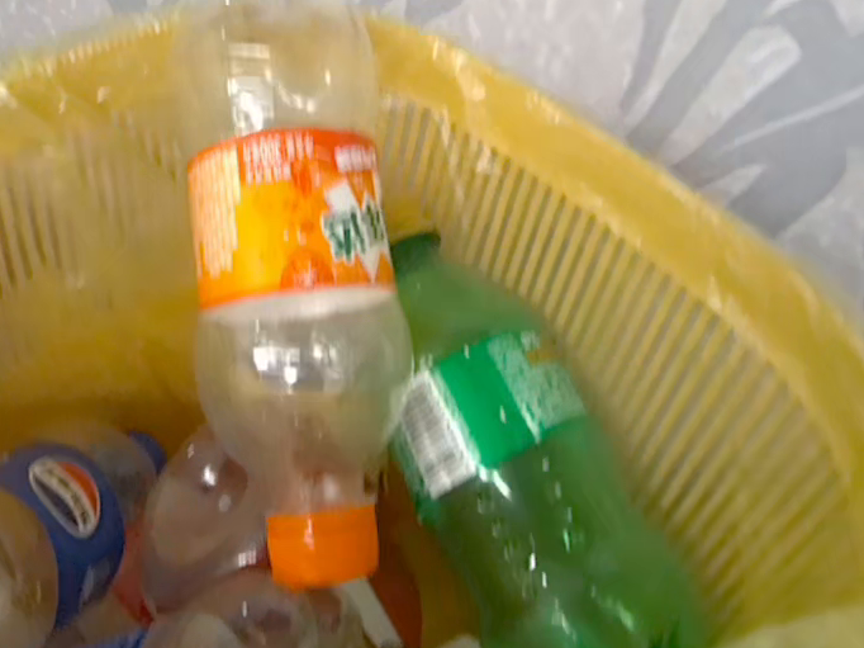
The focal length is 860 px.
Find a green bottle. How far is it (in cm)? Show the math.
Pixel: (588, 610)
Opposite edges: (426, 524), (597, 425)
Apparent size = √((597 − 426)² + (524 − 425)²) = 198 px
Actual size ≈ 5.8 cm
Distance from the camera = focal length × actual size ÷ apparent size = 860 × 5.8 ÷ 198 = 25.2 cm
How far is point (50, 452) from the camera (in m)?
0.28
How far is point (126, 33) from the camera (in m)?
0.26
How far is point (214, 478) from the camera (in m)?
0.29
